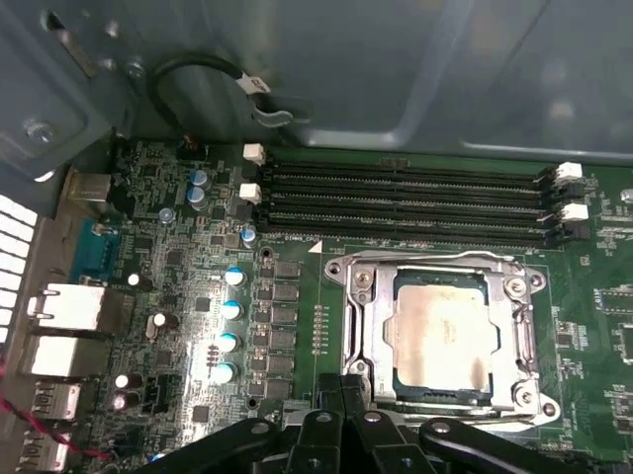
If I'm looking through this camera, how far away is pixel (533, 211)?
18.8 cm
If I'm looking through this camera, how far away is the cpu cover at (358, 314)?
17.2 cm
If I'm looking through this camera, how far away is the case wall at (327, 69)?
15.3 cm
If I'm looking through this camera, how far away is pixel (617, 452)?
16.2 cm
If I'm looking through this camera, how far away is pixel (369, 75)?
15.5 cm
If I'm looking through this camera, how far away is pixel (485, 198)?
18.9 cm
